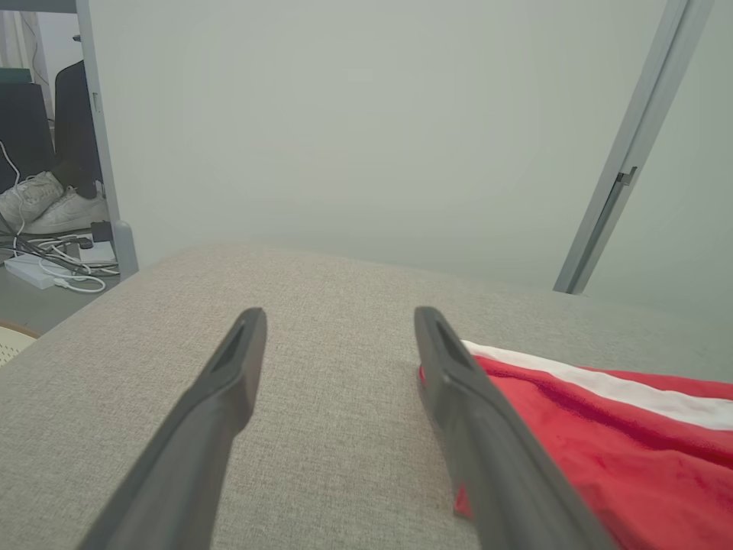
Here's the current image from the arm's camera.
Estimate depth: pixel <368, 406>.
A) 0.434 m
B) 0.157 m
C) 0.261 m
D) 0.723 m
Answer: C
Please report the distance between the lens and the garment near <662, 451>.
A) 0.420 m
B) 1.497 m
C) 0.793 m
D) 0.223 m
Answer: D
Order pixel <501, 423> and pixel <551, 133> by distance to the camera: which is closest?
A) pixel <501, 423>
B) pixel <551, 133>
Answer: A
Checking: how far is the garment near <662, 451> from pixel <501, 423>?
A) 0.446 m
B) 0.230 m
C) 0.062 m
D) 0.119 m
Answer: B
How far apart are pixel <368, 406> and pixel <551, 133> in real space, point to point?
A) 0.322 m
B) 0.641 m
Answer: B
